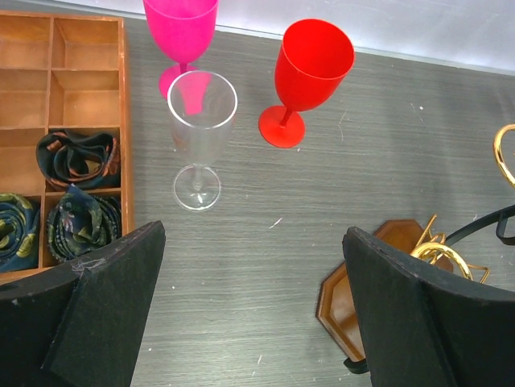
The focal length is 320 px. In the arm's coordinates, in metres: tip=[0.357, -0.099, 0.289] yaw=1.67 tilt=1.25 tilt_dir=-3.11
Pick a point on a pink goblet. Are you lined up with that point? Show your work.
Pink goblet: pixel (181, 24)
Where the gripper would land if it went straight down: (211, 282)
Error right in the picture: about -0.057 m
Error up in the picture: about 0.241 m
Picture right, in the arm's axes = (cos(yaw), sin(yaw)) = (cos(1.67), sin(1.67)) = (-0.099, 0.995)
Picture up, in the arm's axes = (-sin(yaw), cos(yaw)) = (-0.995, -0.099)
Move = error right * picture right + error up * picture up = -0.057 * (-0.099, 0.995) + 0.241 * (-0.995, -0.099) = (-0.234, -0.081) m
Goal = tip + move = (0.357, -0.099) + (-0.234, -0.081) = (0.123, -0.180) m
Distance to move = sqrt((-0.234)^2 + (-0.081)^2) = 0.248 m
Lined up (within 0.02 m)? 0.248 >= 0.02, so no
